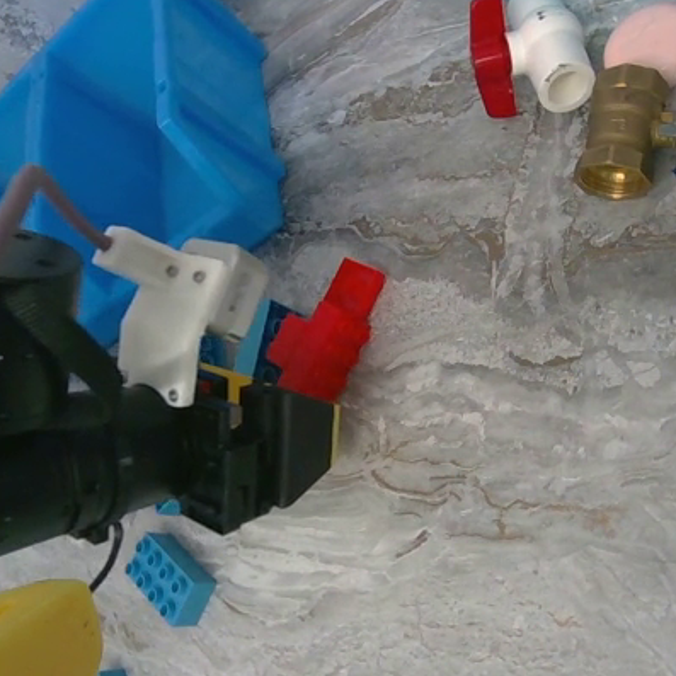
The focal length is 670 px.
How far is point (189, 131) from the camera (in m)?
0.413
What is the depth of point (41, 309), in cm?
21.9
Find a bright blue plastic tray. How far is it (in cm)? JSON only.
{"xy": [138, 106], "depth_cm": 60.0}
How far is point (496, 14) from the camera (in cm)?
35.8
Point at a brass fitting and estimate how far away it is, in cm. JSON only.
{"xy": [627, 114], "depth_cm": 31.9}
